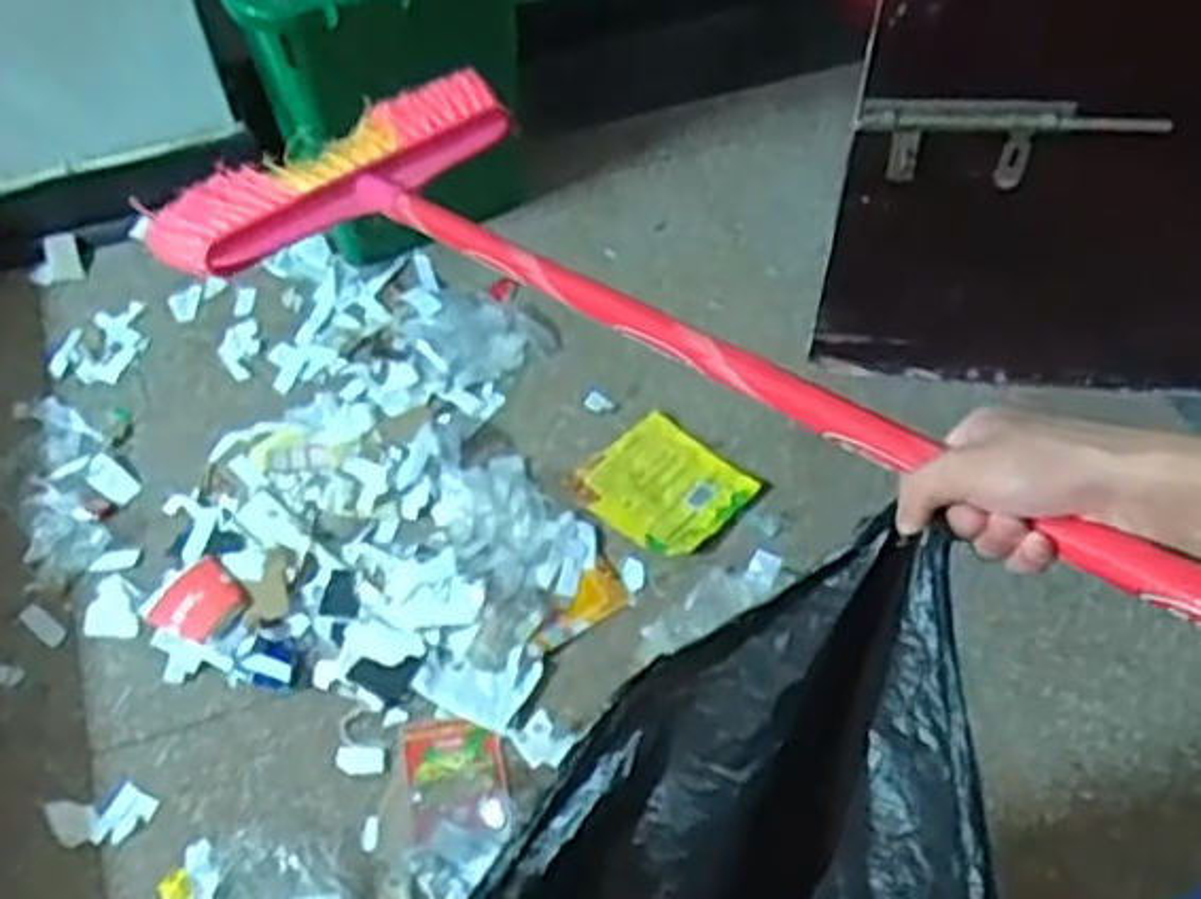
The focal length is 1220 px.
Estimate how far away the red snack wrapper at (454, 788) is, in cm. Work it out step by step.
Opposite edges: (427, 722), (427, 841)
Actual size ≈ 14.1 cm
Size in the image = 841 − 722 = 119 px
Depth = focal length × actual size ÷ size in the image = 1220 × 14.1 ÷ 119 = 144.6 cm
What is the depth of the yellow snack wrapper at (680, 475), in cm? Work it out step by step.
Opposite edges: (601, 450), (720, 533)
Actual size ≈ 19.9 cm
Size in the image = √((720 − 601)² + (533 − 450)²) = 145 px
Depth = focal length × actual size ÷ size in the image = 1220 × 19.9 ÷ 145 = 167.4 cm
